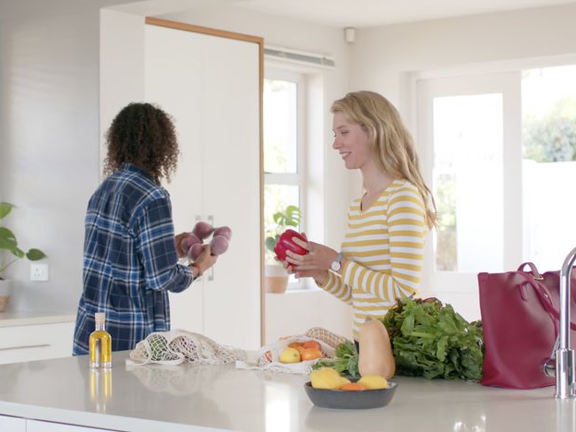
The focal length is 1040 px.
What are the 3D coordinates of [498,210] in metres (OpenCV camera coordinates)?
(1.41, -0.03, 7.02)

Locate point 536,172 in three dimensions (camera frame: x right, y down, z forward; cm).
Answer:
(231, -41, 976)

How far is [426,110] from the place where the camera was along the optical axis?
7.27 metres

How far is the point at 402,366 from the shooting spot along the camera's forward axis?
2330mm

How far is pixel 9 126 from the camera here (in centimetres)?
494

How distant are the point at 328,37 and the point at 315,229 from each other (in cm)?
131

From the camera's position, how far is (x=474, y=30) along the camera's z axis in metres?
6.83

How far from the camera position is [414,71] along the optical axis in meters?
7.21

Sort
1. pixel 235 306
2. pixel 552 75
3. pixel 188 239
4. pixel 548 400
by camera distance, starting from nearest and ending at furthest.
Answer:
1. pixel 548 400
2. pixel 188 239
3. pixel 235 306
4. pixel 552 75

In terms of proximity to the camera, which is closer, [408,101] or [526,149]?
[408,101]

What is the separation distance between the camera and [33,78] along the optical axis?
4800mm

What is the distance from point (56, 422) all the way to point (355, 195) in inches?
214

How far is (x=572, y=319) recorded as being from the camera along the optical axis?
2.10m

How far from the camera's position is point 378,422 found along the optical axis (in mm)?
1747

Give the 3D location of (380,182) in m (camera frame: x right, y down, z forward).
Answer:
(0.25, -0.09, 2.81)

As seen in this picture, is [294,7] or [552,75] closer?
[294,7]

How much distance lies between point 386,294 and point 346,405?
80 cm

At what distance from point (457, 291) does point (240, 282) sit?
6.05 ft

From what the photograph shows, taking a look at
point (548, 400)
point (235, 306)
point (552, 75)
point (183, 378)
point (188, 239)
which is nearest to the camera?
point (548, 400)

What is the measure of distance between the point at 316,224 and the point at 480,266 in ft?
3.75

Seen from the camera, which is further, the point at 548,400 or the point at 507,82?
the point at 507,82

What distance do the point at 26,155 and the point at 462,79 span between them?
133 inches

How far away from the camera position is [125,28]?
4.63 meters
